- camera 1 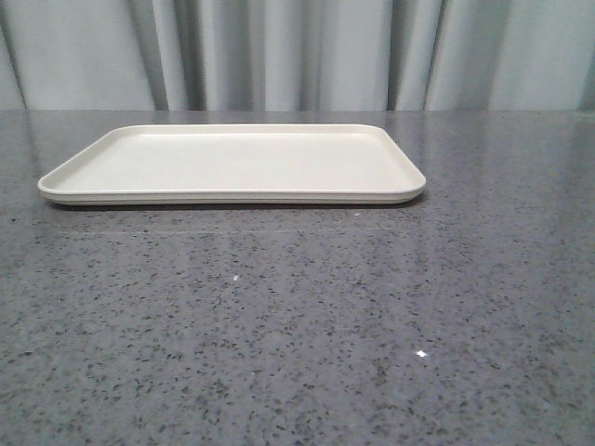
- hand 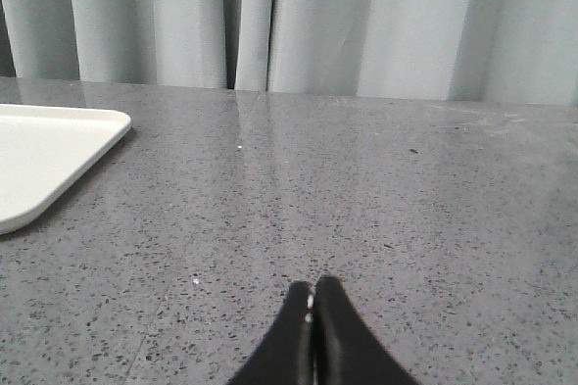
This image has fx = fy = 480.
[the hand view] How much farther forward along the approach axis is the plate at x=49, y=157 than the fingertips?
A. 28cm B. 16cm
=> A
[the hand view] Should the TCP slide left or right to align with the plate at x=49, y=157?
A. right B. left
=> B
